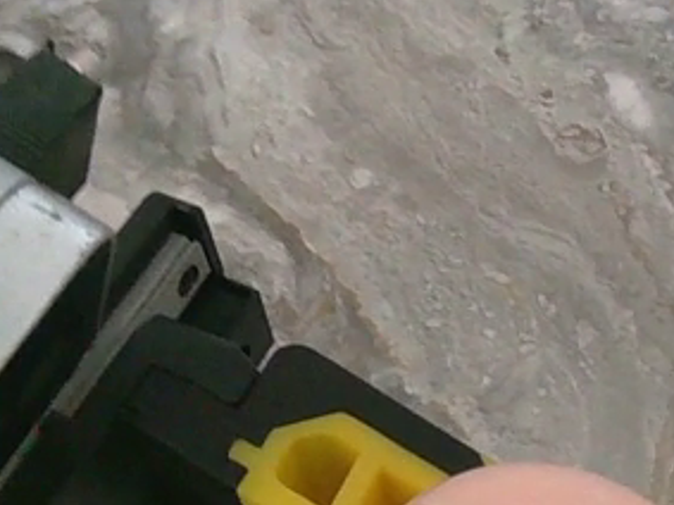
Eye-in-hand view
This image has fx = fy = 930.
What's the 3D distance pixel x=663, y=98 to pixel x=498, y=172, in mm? 69 millimeters
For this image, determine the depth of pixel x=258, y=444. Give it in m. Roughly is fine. 0.14 meters
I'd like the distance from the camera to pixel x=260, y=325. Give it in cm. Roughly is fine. 18 centimeters
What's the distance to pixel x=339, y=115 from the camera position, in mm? 430 millimeters
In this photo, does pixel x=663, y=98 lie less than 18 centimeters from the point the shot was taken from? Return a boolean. false
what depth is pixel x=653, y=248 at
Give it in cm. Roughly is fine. 33 centimeters
